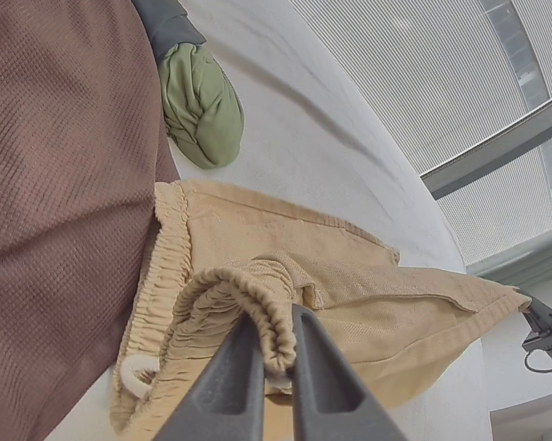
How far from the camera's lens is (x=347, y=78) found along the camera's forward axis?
3.130 ft

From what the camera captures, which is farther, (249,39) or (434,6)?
(434,6)

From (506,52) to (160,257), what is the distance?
1.501 meters

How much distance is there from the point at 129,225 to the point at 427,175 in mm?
1539

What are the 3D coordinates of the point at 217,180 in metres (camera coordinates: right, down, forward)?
(-0.056, -0.038, 0.258)

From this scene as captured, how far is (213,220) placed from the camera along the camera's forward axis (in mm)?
211

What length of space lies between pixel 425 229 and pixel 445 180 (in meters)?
0.641

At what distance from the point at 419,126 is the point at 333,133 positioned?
0.933 m

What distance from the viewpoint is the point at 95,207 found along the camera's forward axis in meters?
0.129

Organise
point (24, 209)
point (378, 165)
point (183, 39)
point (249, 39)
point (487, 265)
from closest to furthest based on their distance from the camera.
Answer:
1. point (24, 209)
2. point (183, 39)
3. point (249, 39)
4. point (378, 165)
5. point (487, 265)

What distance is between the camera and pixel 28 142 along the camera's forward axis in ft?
0.335

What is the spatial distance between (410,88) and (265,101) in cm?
103.3

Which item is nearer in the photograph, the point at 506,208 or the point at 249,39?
the point at 249,39

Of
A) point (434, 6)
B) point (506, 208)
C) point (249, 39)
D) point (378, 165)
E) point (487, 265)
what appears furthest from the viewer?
point (487, 265)

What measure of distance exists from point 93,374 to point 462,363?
87.3 cm

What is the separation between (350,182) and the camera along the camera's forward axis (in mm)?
492

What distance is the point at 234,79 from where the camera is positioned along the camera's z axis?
1.117 ft

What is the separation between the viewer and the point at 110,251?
142 millimetres

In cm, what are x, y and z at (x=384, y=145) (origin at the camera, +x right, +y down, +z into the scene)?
(38.2, -25.2, 89.3)

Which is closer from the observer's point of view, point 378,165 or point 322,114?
point 322,114

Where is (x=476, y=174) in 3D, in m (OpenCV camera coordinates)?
(1.032, -0.196, 1.204)

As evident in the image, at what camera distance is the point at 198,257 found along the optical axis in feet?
0.593

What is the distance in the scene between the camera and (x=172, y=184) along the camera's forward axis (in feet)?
0.653
